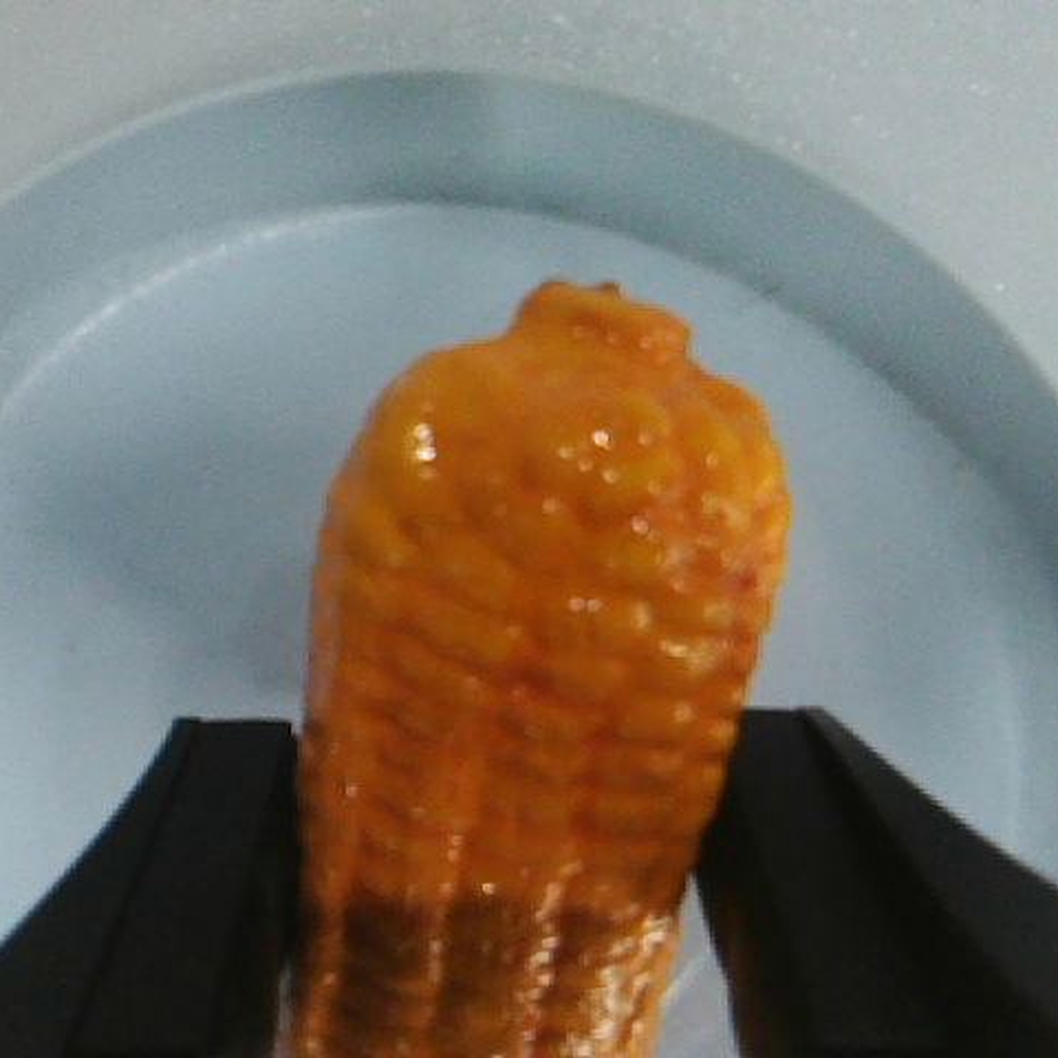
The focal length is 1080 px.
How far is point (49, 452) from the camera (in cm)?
14.5
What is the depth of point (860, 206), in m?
0.137
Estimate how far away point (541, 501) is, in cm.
8.7
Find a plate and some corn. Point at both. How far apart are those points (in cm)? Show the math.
Plate: pixel (56, 474), depth ≈ 14.5 cm
Corn: pixel (549, 567), depth ≈ 8.9 cm
Gap in the image plane ≈ 6.3 cm
Depth gap = 14.5 − 8.9 = 5.6 cm
Total distance = √(gap in the image plane² + depth gap²) = √(6.3² + 5.6²) = 8.4 cm
